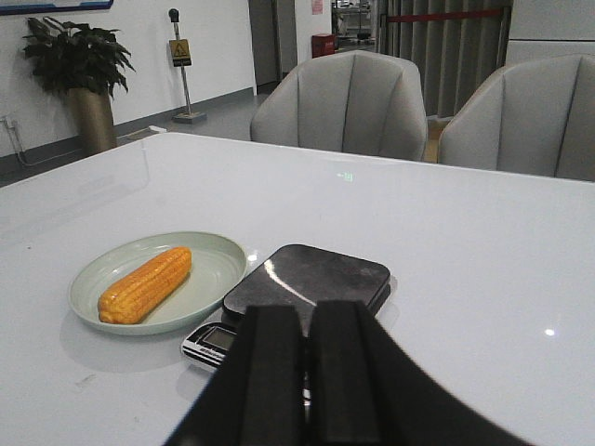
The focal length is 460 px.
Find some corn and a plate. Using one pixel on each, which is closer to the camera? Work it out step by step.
Corn: at (131, 297), depth ≈ 46.6 cm
Plate: at (219, 264), depth ≈ 57.3 cm
Comparison: 46.6 < 57.3
Closer to the camera: corn
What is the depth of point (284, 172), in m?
0.898
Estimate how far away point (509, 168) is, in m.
1.069
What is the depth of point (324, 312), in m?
0.103
